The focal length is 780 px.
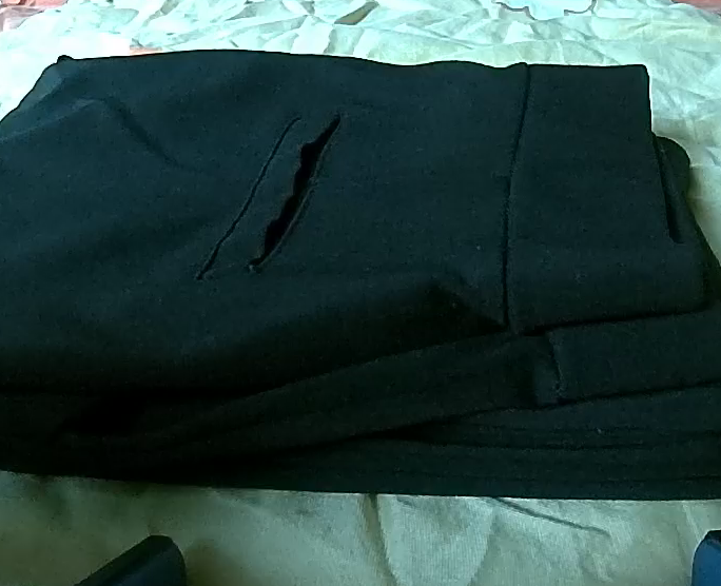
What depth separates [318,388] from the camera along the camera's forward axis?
0.155 meters

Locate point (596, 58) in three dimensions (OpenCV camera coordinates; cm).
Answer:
(11.9, -12.4, 38.4)

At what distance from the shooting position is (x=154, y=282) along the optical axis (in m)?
0.191

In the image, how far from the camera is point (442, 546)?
5.78 inches

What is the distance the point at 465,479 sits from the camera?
0.509 feet

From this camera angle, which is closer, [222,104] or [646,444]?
[646,444]

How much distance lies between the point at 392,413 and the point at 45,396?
75 millimetres

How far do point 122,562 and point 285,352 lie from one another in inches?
2.17

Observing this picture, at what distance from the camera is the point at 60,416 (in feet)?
0.519

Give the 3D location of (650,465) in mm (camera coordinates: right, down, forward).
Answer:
(59, 35, 149)

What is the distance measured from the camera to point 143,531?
0.155m

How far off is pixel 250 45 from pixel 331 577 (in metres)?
0.341

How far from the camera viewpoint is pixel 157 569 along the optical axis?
12.7 cm

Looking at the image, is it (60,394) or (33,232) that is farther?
(33,232)

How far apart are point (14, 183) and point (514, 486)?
189mm

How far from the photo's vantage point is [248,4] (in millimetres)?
530

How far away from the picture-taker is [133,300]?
0.182 m

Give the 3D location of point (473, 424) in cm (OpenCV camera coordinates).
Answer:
(2.3, 2.6, 15.5)

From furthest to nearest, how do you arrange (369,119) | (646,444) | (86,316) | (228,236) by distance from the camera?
(369,119) → (228,236) → (86,316) → (646,444)

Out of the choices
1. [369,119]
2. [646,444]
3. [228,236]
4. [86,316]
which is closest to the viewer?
[646,444]

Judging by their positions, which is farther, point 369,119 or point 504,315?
point 369,119

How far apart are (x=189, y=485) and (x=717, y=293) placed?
0.403ft
